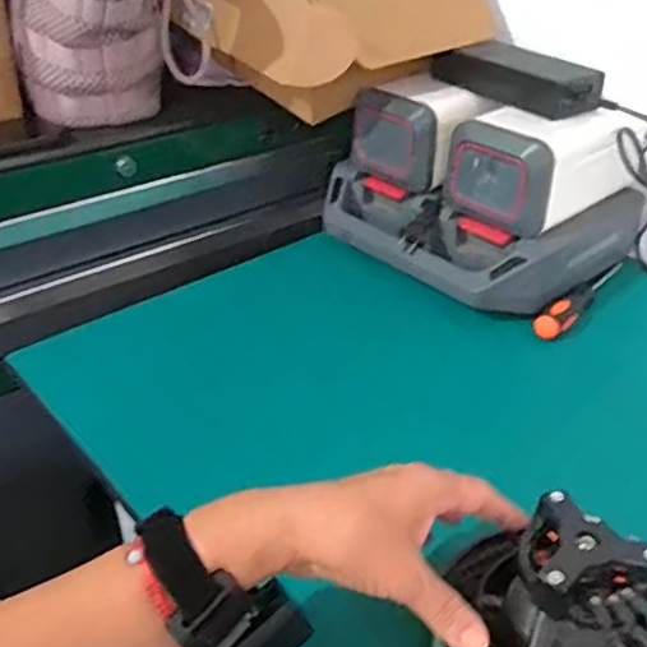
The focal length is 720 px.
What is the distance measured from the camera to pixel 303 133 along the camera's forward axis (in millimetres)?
860

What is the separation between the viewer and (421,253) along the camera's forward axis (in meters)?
0.722

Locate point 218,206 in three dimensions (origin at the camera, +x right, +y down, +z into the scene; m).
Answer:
(-0.121, -0.136, 0.837)

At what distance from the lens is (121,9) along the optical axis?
2.146ft

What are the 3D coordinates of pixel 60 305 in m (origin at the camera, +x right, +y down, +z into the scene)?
(-0.275, -0.019, 0.759)

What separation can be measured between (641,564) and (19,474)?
2.069ft

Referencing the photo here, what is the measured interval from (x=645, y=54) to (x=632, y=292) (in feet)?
3.074

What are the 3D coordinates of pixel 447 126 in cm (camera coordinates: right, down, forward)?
(12.5, -19.9, 72.6)

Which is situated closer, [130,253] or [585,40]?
[130,253]

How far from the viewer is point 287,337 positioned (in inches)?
29.28

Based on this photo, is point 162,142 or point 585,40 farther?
point 585,40

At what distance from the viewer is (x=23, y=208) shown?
684 mm

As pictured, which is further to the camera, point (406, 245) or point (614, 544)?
point (406, 245)

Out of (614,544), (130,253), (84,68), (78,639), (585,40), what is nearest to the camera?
(78,639)

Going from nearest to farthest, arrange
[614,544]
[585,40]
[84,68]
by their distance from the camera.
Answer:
[614,544] → [84,68] → [585,40]

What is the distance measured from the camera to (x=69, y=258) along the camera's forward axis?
74.2 cm

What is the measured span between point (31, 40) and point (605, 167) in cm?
55.6

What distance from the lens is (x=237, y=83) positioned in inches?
33.54

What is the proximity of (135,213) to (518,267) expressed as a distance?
1.311 feet

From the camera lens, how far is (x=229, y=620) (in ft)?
1.099

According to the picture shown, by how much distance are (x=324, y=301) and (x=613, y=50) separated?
1.096m

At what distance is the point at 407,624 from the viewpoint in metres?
0.422

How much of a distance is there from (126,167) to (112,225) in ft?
0.208
